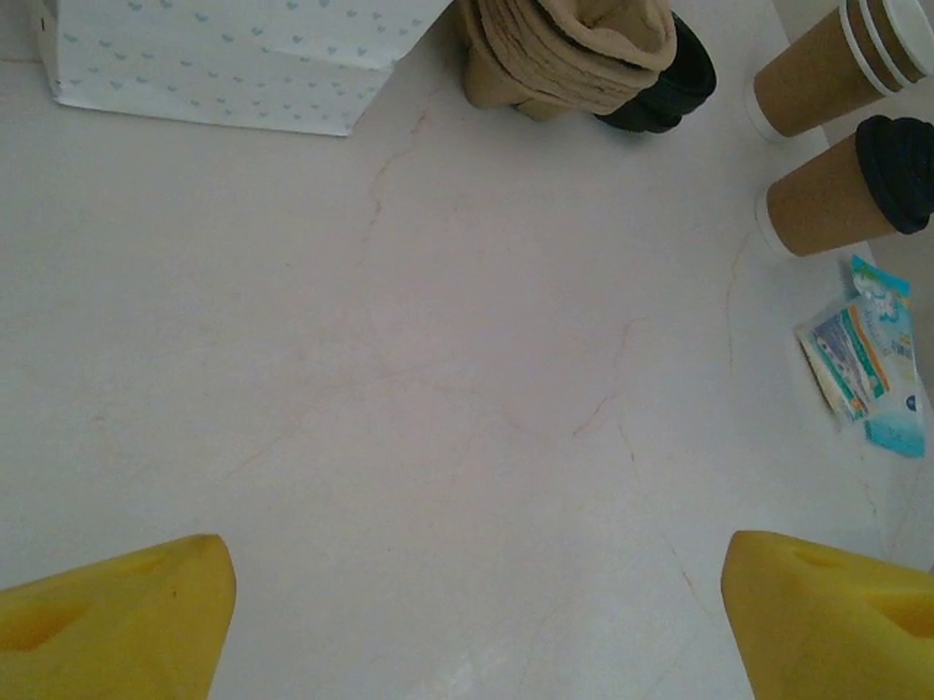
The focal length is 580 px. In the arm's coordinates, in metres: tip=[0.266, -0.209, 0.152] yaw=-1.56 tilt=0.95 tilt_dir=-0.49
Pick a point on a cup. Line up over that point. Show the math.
Cup: pixel (867, 188)
Where the gripper would land: (259, 560)
Gap right in the picture ≈ 0.356 m
Gap up in the picture ≈ 0.235 m
Picture right, in the arm's axes = (cos(yaw), sin(yaw)) = (cos(-1.56), sin(-1.56)) = (0.011, -1.000)
Picture up, in the arm's axes = (-sin(yaw), cos(yaw)) = (1.000, 0.011)
Move = gap right · picture right + gap up · picture up = 0.356 · (0.011, -1.000) + 0.235 · (1.000, 0.011) = (0.239, -0.353) m
New position = tip + move = (0.266, -0.209) + (0.239, -0.353) = (0.505, -0.562) m
Length of the move = √(0.239² + (-0.353)²) = 0.426 m
Lined up to begin with (within 0.02 m)? 0.426 ≥ 0.02, so no
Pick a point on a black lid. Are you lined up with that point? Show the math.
Black lid: pixel (893, 146)
Where the gripper would land: (259, 560)
Gap right in the picture ≈ 0.358 m
Gap up in the picture ≈ 0.257 m
Picture right, in the arm's axes = (cos(yaw), sin(yaw)) = (cos(-1.56), sin(-1.56)) = (0.011, -1.000)
Picture up, in the arm's axes = (-sin(yaw), cos(yaw)) = (1.000, 0.011)
Move = gap right · picture right + gap up · picture up = 0.358 · (0.011, -1.000) + 0.257 · (1.000, 0.011) = (0.261, -0.355) m
New position = tip + move = (0.266, -0.209) + (0.261, -0.355) = (0.527, -0.564) m
Length of the move = √(0.261² + (-0.355)²) = 0.441 m
Lined up (within 0.02 m)? 0.441 ≥ 0.02, so no
